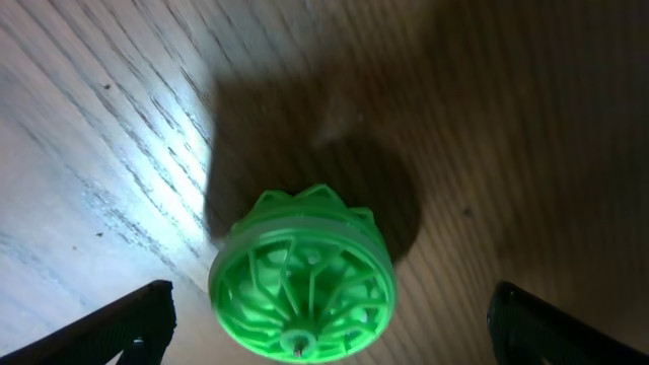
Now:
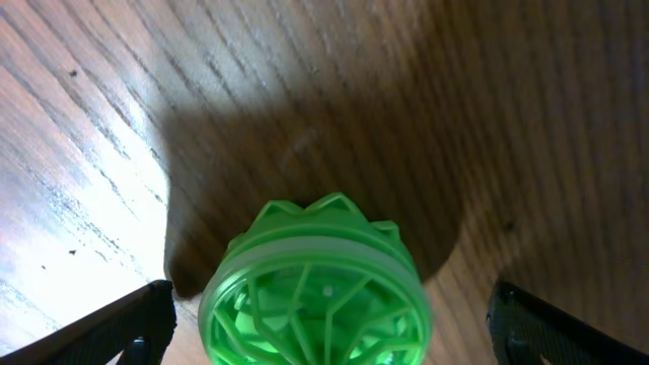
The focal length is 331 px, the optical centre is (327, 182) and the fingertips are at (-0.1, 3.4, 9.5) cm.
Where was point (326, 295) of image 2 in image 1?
[310, 263]
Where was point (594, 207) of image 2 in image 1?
[534, 195]
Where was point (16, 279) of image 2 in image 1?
[51, 258]
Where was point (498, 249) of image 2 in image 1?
[457, 231]
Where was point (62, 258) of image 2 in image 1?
[90, 239]
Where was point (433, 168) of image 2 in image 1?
[400, 165]
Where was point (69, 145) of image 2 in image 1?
[101, 144]
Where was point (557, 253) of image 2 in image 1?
[506, 234]
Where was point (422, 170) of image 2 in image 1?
[390, 166]
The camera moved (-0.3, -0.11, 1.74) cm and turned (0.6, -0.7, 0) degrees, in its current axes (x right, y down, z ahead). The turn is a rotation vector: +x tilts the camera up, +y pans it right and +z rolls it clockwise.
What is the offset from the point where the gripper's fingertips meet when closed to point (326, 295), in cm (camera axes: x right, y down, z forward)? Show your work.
Match in image 1: (310, 263)
Lens distortion: small
Without the rotation = (310, 263) rotated by (-0.6, 0.7, 0) degrees = (314, 267)
Shift in y = 267 - 295 = -28 px
Pixels from centre = 267 - 182 = 85 px
Depth = (focal length * move down - pixels from centre * move ahead) / shift = (331 * (-0.11) - 85 * 1.74) / (-28) = (-36.41 - 147.9) / (-28) = -184.31 / (-28) = 6.6 cm
Right of the camera = (x - centre x) * depth / focal length = (326 - 327) * 6.6 / 331 = 0.0 cm
Down from the camera = (y - centre y) * depth / focal length = (295 - 182) * 6.6 / 331 = 2.3 cm
From the fingertips = (right, down, depth) - fingertips = (0.0, 2.3, 6.6) - (-0.1, 3.4, 9.5) = (0.1, -1.1, -2.9) cm
Is that point where the fingertips would close? no
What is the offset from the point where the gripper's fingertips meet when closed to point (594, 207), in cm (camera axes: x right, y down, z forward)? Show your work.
Match in image 1: (534, 195)
Lens distortion: small
Without the rotation = (534, 195) rotated by (-0.6, 0.7, 0) degrees = (540, 199)
Shift in x = 540 - 594 = -54 px
Pixels from centre = 540 - 327 = 213 px
Depth = (focal length * move right - pixels from centre * move ahead) / shift = (331 * (-0.3) - 213 * 1.74) / (-54) = (-99.3 - 370.62) / (-54) = -469.92 / (-54) = 8.7 cm
Right of the camera = (x - centre x) * depth / focal length = (594 - 327) * 8.7 / 331 = 7.0 cm
Down from the camera = (y - centre y) * depth / focal length = (207 - 182) * 8.7 / 331 = 0.7 cm
From the fingertips = (right, down, depth) - fingertips = (7.0, 0.7, 8.7) - (-0.1, 3.4, 9.5) = (7.1, -2.7, -0.8) cm
Is that point where the fingertips would close? no
